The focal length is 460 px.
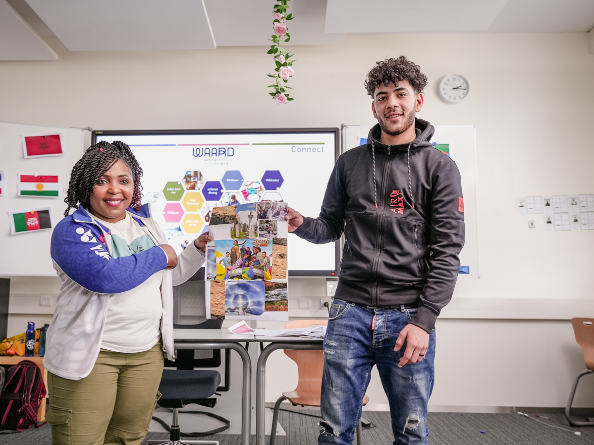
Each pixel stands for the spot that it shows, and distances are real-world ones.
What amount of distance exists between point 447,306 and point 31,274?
312cm

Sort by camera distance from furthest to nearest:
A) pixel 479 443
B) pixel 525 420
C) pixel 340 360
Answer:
pixel 525 420 > pixel 479 443 > pixel 340 360

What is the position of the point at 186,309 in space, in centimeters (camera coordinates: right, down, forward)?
(-67, 52, 273)

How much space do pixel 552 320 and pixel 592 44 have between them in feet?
7.23

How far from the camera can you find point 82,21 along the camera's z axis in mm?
3034

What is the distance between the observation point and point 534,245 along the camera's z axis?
367 centimetres

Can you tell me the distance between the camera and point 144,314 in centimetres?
142

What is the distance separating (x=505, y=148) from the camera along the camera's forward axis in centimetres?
374

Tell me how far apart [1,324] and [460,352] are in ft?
11.5

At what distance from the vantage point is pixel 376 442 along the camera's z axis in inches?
112

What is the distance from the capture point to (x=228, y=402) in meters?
2.93

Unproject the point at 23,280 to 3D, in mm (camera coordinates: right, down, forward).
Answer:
(-2186, 468, 3522)

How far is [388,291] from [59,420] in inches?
41.3

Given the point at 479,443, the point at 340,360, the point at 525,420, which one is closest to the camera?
the point at 340,360

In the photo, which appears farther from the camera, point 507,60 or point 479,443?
point 507,60

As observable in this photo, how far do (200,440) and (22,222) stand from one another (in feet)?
6.73

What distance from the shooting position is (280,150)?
3.52 meters

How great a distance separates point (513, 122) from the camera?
376cm

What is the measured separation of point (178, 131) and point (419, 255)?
255 cm

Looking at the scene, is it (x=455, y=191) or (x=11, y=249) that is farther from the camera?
(x=11, y=249)

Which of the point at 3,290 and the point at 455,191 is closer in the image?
the point at 455,191

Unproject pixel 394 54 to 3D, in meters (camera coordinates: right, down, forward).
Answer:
(0.80, -1.38, 3.80)

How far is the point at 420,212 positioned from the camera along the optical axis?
152 cm
